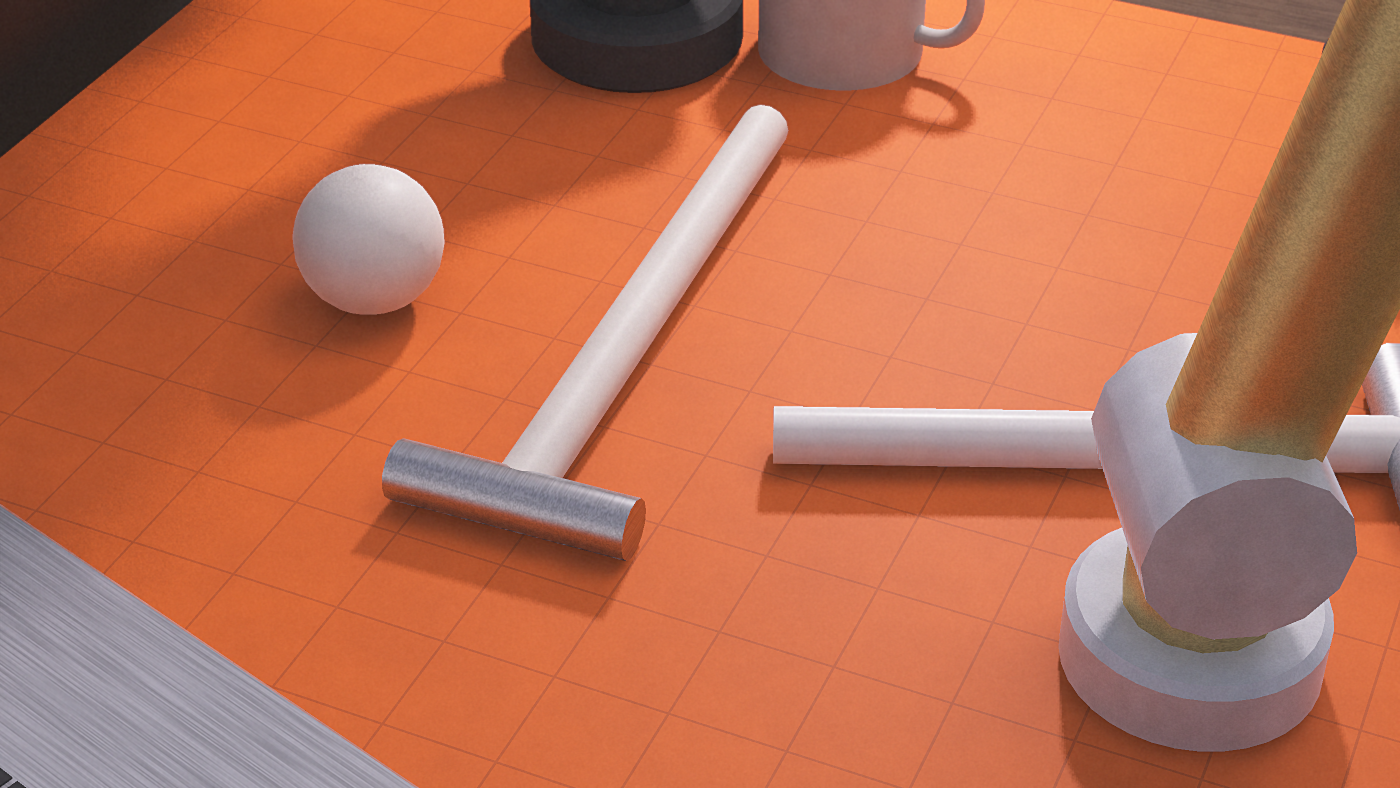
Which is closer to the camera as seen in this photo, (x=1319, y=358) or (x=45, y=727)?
(x=1319, y=358)

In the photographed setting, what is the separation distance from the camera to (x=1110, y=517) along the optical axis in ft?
3.373

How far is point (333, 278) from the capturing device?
1.103m

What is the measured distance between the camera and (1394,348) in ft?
3.533

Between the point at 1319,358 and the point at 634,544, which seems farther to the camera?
the point at 634,544

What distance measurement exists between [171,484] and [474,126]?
310mm

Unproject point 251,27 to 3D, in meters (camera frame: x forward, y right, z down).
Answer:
(1.355, -0.252, -0.206)

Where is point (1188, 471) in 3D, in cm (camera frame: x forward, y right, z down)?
(85.8, 17.4, 2.8)

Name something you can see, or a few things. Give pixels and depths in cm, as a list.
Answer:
- ball (368, 239): 109.5 cm

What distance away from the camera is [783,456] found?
1.043 m

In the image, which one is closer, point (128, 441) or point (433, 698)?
point (433, 698)

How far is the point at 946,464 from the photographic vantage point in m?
1.045

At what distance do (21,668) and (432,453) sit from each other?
0.190 meters

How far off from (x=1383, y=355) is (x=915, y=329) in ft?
0.695

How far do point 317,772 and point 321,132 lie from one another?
46.7 centimetres

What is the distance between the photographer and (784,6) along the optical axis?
1.284m

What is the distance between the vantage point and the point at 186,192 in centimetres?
122.5

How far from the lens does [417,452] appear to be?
102.2 centimetres
